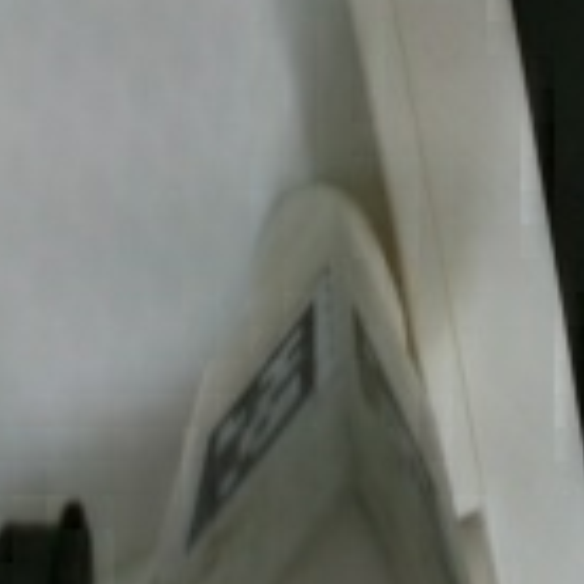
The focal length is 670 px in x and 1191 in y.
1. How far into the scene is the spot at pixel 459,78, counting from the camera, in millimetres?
125
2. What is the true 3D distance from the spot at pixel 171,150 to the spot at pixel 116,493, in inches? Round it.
2
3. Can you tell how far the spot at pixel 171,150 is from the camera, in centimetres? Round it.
15
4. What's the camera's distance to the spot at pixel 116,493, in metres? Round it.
0.16
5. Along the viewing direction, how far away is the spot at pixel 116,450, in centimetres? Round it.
16
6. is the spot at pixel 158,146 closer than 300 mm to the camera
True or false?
true
